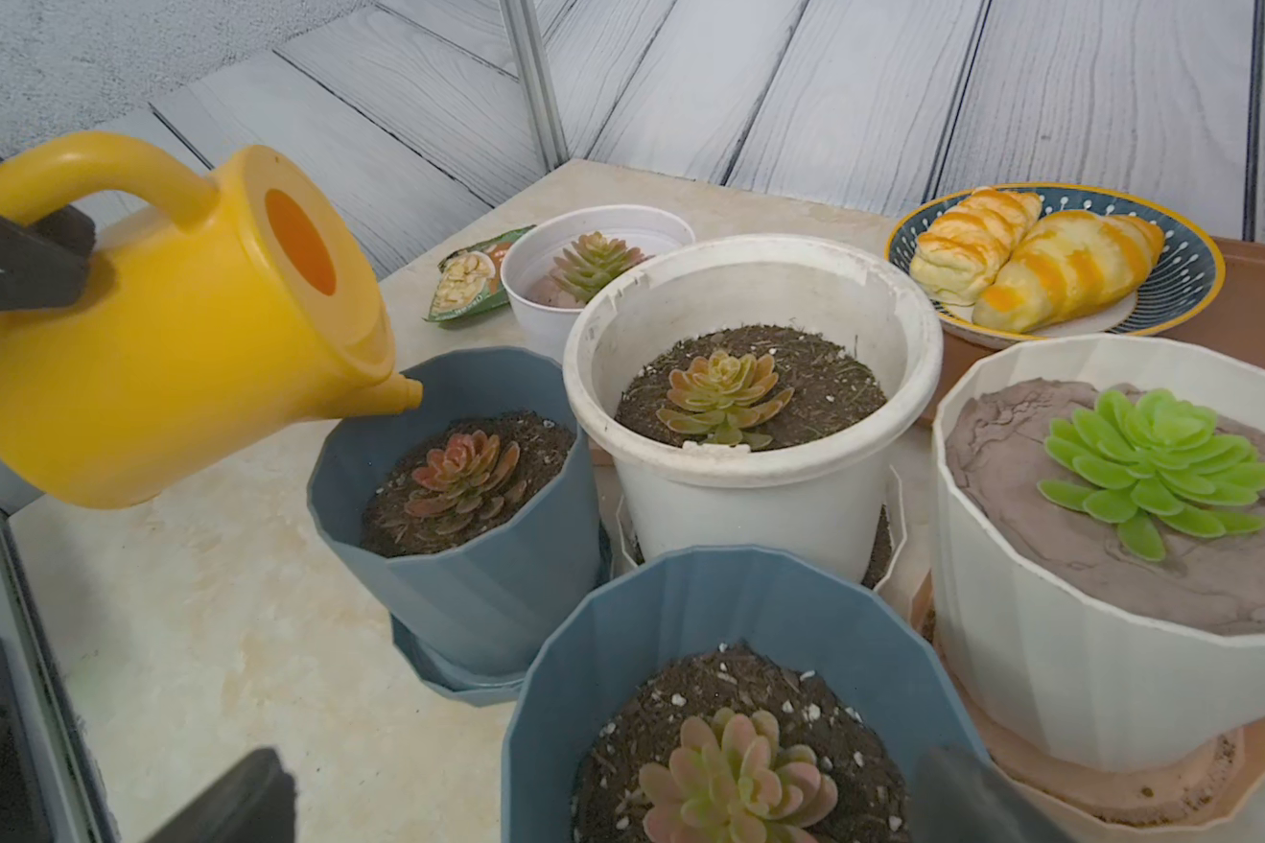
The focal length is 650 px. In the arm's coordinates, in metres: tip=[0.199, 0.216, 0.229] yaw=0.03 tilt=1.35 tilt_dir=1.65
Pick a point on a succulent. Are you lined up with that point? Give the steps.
Succulent: at (464, 475)
Going straight down, the gripper lands: below the image
Gap right in the image ≈ -0.098 m
Gap up in the image ≈ 0.176 m
Image right, in the arm's axes = (cos(yaw), sin(yaw)) = (cos(0.03), sin(0.03)) = (1.000, 0.030)
Image up, in the arm's axes = (-sin(yaw), cos(yaw)) = (-0.030, 1.000)
Move = gap right * image right + gap up * image up = -0.098 * (1.000, 0.030) + 0.176 * (-0.030, 1.000) = (-0.103, 0.173) m
New position = tip + move = (0.199, 0.216) + (-0.103, 0.173) = (0.096, 0.389) m
Distance to move = sqrt((-0.103)^2 + 0.173^2) = 0.201 m
Lined up (within 0.02 m)? 0.201 >= 0.02, so no
